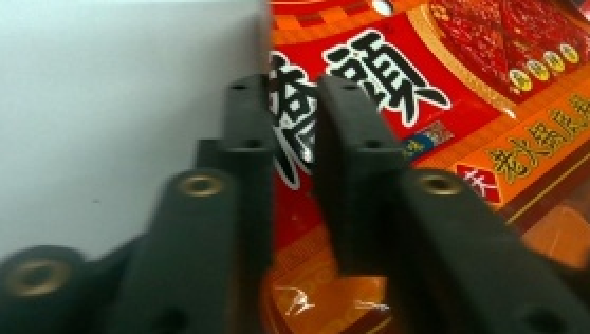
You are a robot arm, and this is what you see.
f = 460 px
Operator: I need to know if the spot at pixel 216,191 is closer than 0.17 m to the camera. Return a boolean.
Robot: True
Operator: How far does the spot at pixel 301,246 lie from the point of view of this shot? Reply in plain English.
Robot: Roughly 0.090 m.
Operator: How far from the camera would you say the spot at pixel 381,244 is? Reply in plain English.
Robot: About 0.082 m from the camera.
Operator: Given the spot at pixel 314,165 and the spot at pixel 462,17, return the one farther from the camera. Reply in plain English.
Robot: The more distant is the spot at pixel 462,17.
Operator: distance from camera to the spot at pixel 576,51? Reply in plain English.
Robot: Approximately 0.163 m.
